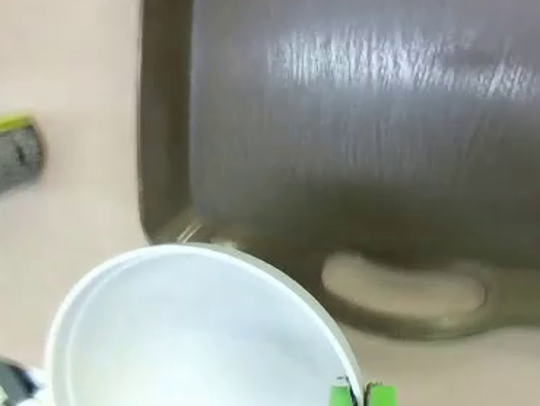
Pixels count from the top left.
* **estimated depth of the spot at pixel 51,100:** 32.5 centimeters.
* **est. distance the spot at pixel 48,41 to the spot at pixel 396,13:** 21.7 centimeters.
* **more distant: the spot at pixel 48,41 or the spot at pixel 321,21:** The spot at pixel 48,41.
